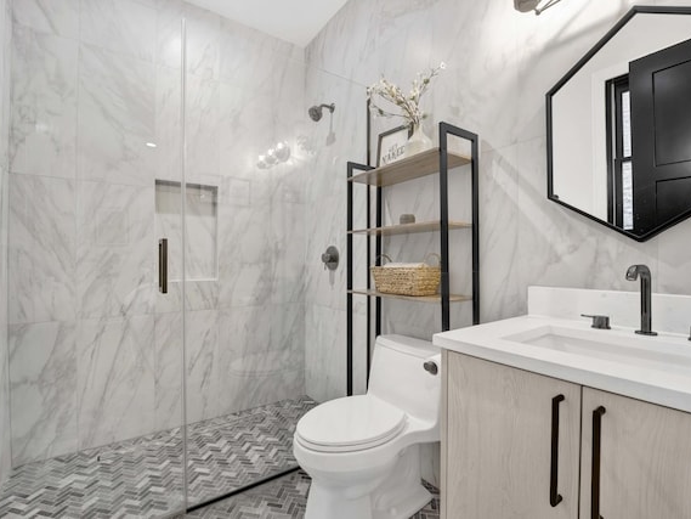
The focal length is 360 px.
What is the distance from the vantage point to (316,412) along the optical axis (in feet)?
4.86

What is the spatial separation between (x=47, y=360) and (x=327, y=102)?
1989 millimetres

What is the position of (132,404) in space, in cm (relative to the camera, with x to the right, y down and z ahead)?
(-112, 76, 187)

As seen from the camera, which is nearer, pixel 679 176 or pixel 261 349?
pixel 679 176

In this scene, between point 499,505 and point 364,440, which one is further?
point 364,440

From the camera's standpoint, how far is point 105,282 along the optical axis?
1.84 metres

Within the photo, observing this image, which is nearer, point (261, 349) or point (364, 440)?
point (364, 440)

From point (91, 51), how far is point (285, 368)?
6.33 ft

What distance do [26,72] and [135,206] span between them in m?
0.73

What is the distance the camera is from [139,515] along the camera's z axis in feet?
4.89

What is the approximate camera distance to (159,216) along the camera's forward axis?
5.95 feet

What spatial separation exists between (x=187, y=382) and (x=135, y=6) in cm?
209

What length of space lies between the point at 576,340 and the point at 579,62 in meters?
0.95

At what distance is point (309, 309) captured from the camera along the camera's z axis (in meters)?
2.15

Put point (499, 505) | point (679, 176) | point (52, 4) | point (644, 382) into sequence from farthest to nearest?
point (52, 4), point (679, 176), point (499, 505), point (644, 382)

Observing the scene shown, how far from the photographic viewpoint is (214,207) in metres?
1.84

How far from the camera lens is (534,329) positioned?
3.79 feet

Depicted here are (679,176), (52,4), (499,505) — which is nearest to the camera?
(499,505)

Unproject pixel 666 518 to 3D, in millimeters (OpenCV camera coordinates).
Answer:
(573, 463, 662)

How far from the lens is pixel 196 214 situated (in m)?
1.81

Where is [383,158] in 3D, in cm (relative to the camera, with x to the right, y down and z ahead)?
(20, -55, 197)

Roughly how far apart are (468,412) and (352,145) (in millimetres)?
1656

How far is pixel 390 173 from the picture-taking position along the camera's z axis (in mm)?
1795
